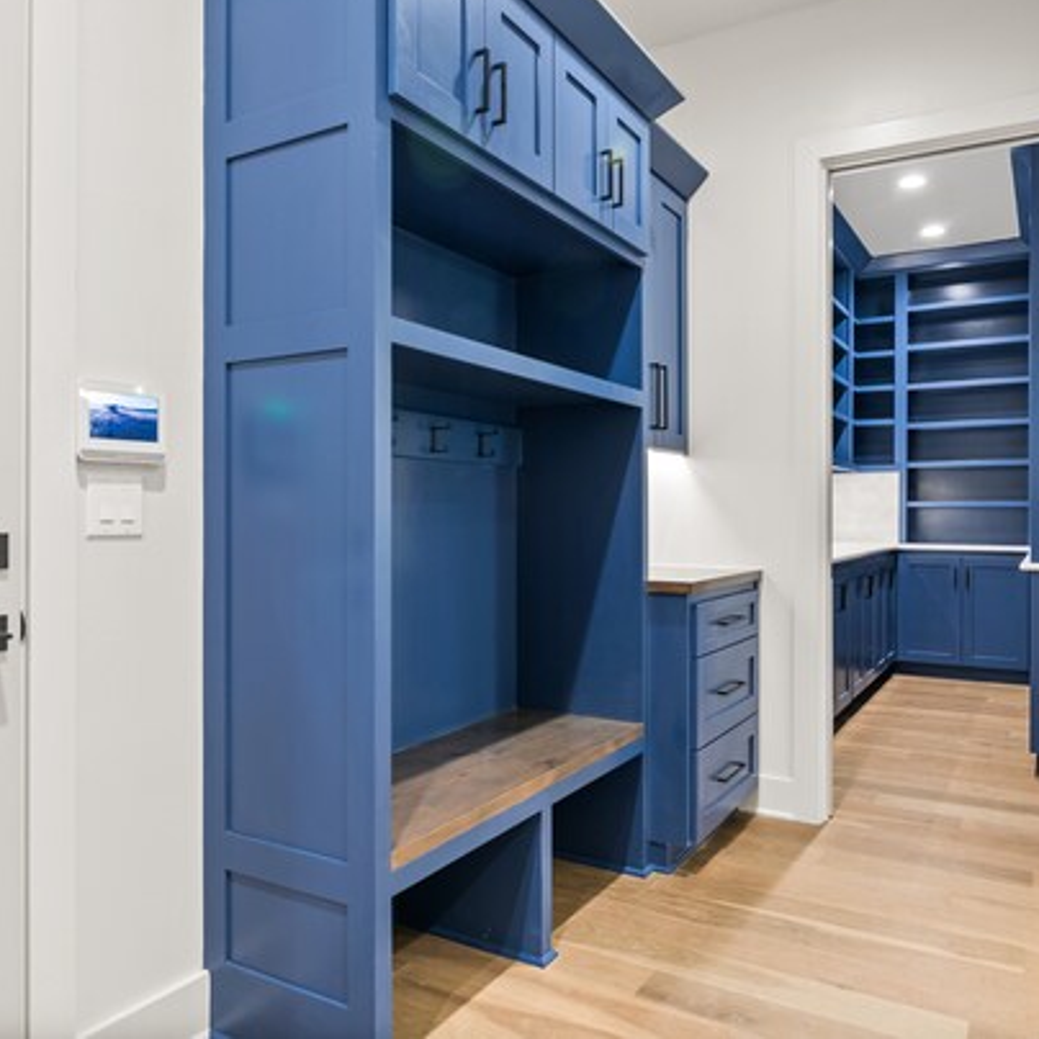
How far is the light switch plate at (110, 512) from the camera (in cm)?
173.6
